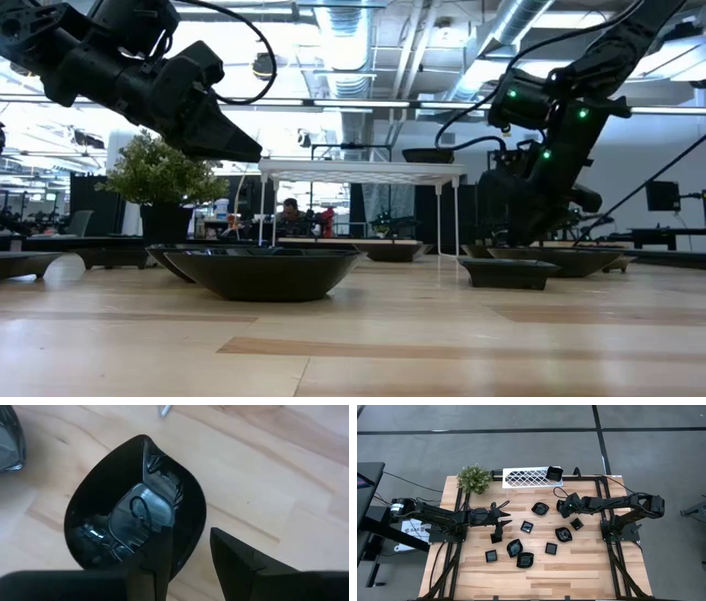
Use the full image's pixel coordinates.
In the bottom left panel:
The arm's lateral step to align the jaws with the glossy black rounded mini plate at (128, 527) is 4.3 cm left.
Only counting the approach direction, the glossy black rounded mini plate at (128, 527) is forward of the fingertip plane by 1.4 cm.
